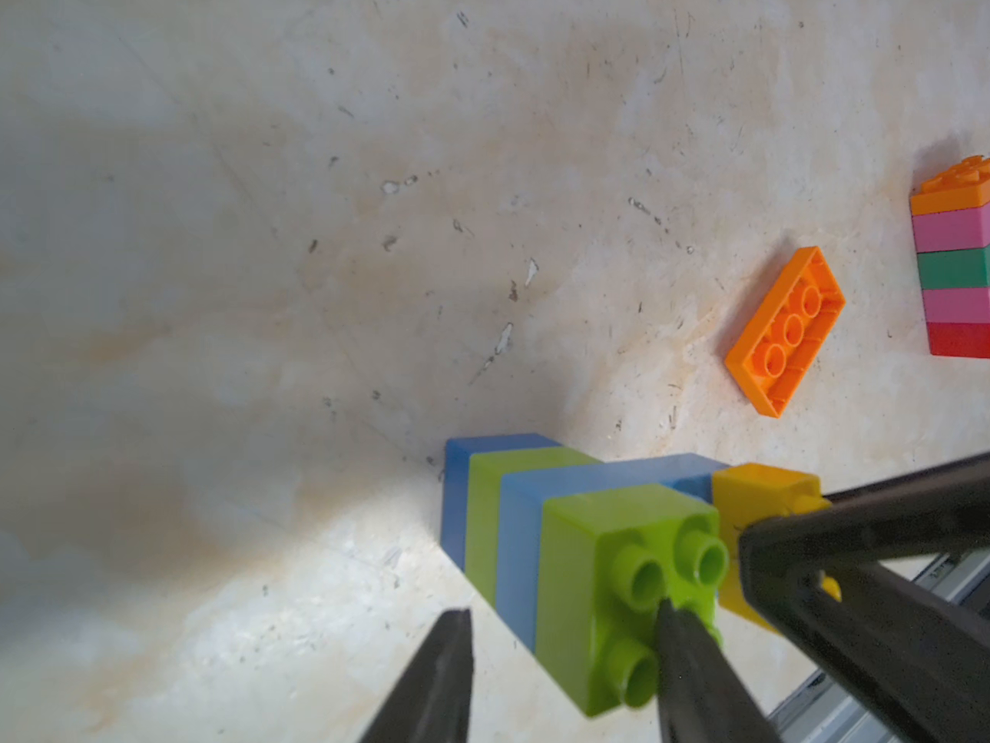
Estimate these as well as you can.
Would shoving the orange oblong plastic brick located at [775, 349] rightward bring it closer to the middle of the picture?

no

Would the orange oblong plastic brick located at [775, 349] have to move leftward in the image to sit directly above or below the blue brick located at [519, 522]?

yes

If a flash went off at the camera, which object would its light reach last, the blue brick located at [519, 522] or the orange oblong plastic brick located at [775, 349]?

the orange oblong plastic brick

